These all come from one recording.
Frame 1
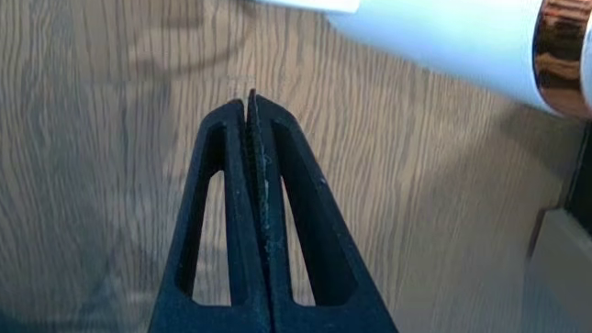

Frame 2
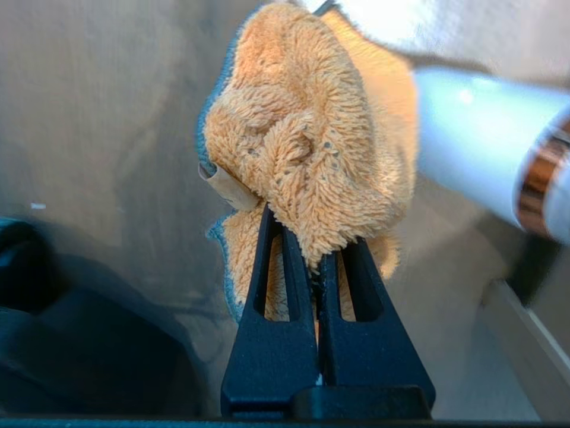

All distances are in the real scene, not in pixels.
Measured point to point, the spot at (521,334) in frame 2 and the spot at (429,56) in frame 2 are 316 mm apart.
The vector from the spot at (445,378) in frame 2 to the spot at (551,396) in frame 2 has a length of 211 mm.
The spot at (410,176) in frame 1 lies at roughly 480 mm from the camera.
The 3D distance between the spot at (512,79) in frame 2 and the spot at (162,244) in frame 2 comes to 426 mm.
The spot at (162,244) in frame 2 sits 476 mm from the camera.
